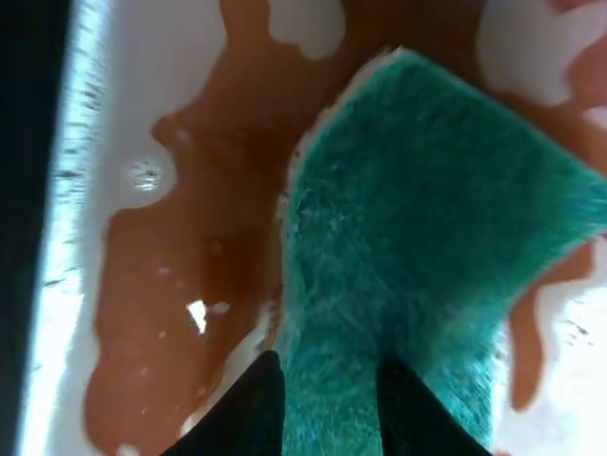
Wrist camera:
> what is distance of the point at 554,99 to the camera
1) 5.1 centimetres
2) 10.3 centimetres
2
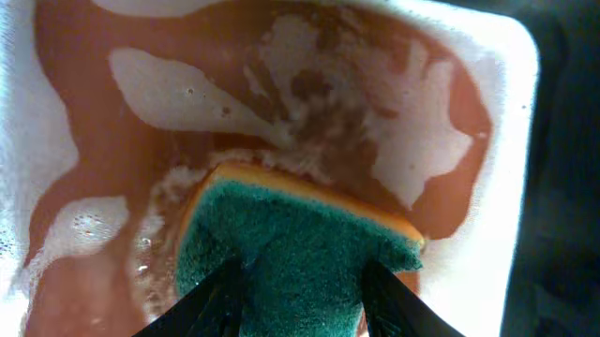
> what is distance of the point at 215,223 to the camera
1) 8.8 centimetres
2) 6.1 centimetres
1
